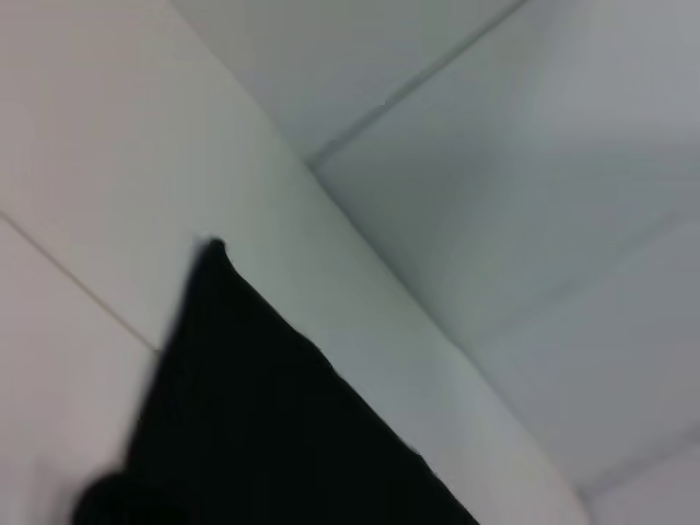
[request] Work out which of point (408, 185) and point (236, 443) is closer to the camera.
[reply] point (236, 443)
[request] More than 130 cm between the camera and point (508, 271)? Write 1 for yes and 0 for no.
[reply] 0
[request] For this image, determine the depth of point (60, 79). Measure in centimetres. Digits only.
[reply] 40.6
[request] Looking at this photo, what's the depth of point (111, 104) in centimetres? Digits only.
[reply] 44.6
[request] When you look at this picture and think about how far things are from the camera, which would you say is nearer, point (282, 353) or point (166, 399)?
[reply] point (166, 399)
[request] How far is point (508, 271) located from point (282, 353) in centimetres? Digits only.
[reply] 55.9
